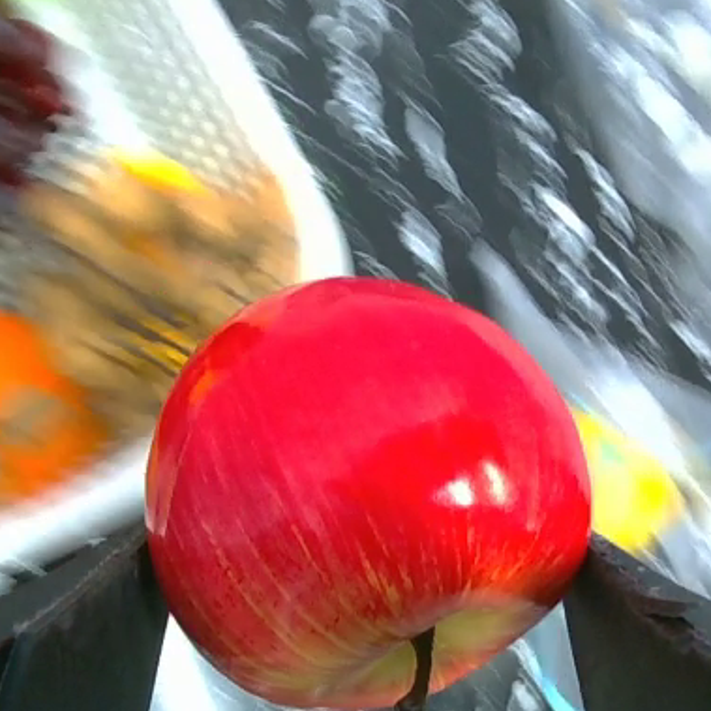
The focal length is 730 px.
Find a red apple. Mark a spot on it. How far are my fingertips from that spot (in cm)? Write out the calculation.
Where the fingertips would meet: at (370, 546), depth ≈ 14.9 cm
Red apple: at (368, 492), depth ≈ 10.4 cm
Forward = object depth − fingertip depth = 10.4 − 14.9 = -4.5 cm
Right of the fingertips ≈ 0.0 cm
Down from the fingertips ≈ -1.3 cm
Total distance = √(forward² + right² + down²) = √((-4.5)² + 0.0² + (-1.3)²) = 4.7 cm
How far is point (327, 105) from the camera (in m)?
0.437
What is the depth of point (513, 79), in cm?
51.3
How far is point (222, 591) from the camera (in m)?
0.110
